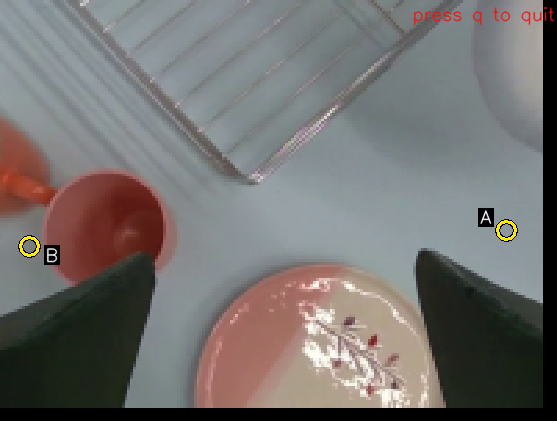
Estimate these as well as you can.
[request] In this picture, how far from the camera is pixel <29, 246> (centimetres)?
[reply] 38.3 cm.
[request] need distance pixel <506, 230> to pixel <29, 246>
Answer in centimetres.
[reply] 41.5 cm.
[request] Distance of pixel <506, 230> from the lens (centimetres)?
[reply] 40.3 cm.
